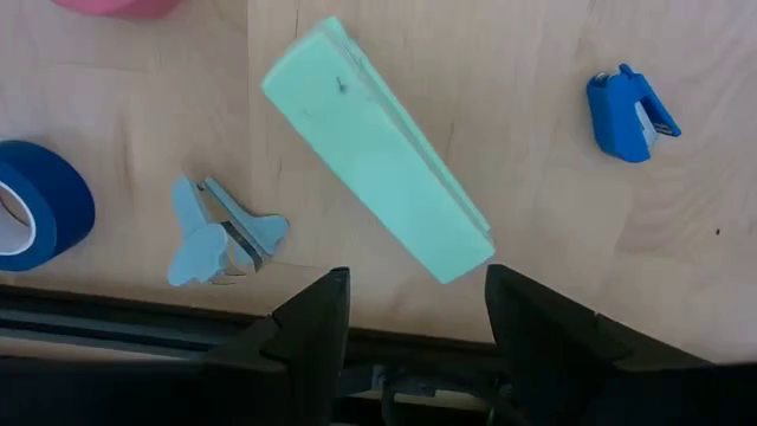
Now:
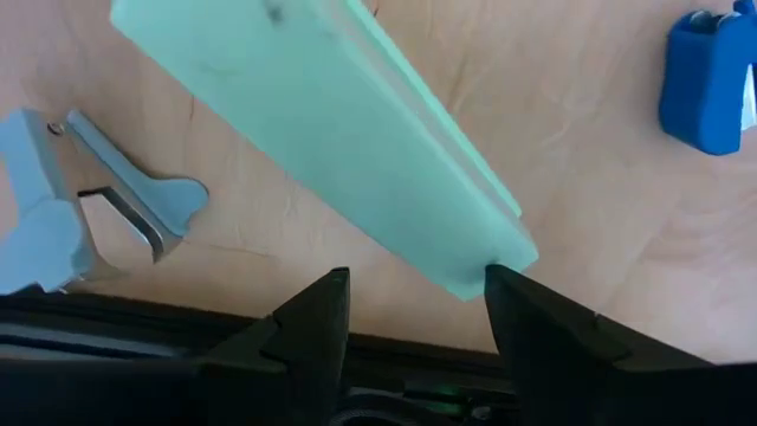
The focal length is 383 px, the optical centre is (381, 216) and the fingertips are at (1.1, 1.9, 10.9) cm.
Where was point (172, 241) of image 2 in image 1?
[266, 259]
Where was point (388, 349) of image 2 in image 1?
[424, 343]
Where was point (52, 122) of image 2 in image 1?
[199, 183]
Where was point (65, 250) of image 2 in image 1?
[216, 253]
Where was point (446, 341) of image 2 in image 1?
[474, 337]
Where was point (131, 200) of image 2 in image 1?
[242, 231]
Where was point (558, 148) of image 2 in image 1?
[530, 168]
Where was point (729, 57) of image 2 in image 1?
[620, 99]
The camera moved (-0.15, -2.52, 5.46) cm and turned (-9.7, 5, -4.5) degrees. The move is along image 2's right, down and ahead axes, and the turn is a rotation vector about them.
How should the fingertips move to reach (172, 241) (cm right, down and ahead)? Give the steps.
Match in image 1: (266, 259)
Lens distortion: small
Without the rotation = (266, 259) rotated by (9.7, -5, 4.5) degrees = (228, 184)
Disparity in y = 184 - 241 = -57 px
Pixels from centre = 184 - 216 = -32 px
Depth = (focal length * move down - pixels from centre * move ahead) / disparity = (383 * (-2.52) - (-32) * 5.46) / (-57) = (-965.16 - (-174.72)) / (-57) = -790.44 / (-57) = 13.9 cm
Right of the camera = (x - centre x) * depth / focal length = (172 - 381) * 13.9 / 383 = -7.6 cm
Down from the camera = (y - centre y) * depth / focal length = (241 - 216) * 13.9 / 383 = 0.9 cm
Offset = (right, down, depth) - fingertips = (-7.6, 0.9, 13.9) - (1.1, 1.9, 10.9) = (-8.7, -1.0, 3.0) cm
Between the fingers? no
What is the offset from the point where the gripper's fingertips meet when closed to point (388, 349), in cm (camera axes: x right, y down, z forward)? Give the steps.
Match in image 1: (424, 343)
Lens distortion: small
Without the rotation = (424, 343) rotated by (9.7, -5, 4.5) degrees = (382, 275)
Disparity in y = 275 - 349 = -74 px
Pixels from centre = 275 - 216 = 59 px
Depth = (focal length * move down - pixels from centre * move ahead) / disparity = (383 * (-2.52) - 59 * 5.46) / (-74) = (-965.16 - 322.14) / (-74) = -1287.3 / (-74) = 17.4 cm
Right of the camera = (x - centre x) * depth / focal length = (388 - 381) * 17.4 / 383 = 0.3 cm
Down from the camera = (y - centre y) * depth / focal length = (349 - 216) * 17.4 / 383 = 6.0 cm
Offset = (right, down, depth) - fingertips = (0.3, 6.0, 17.4) - (1.1, 1.9, 10.9) = (-0.8, 4.1, 6.5) cm
Between the fingers? no
